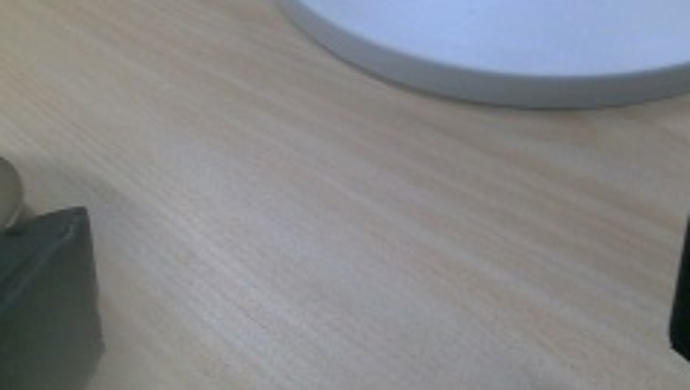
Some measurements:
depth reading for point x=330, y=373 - 14.4 centimetres
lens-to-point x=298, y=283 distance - 15.7 centimetres
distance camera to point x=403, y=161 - 17.4 centimetres
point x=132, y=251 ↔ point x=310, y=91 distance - 7.0 centimetres
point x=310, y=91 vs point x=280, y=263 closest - Point x=280, y=263
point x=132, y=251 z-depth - 16.8 centimetres
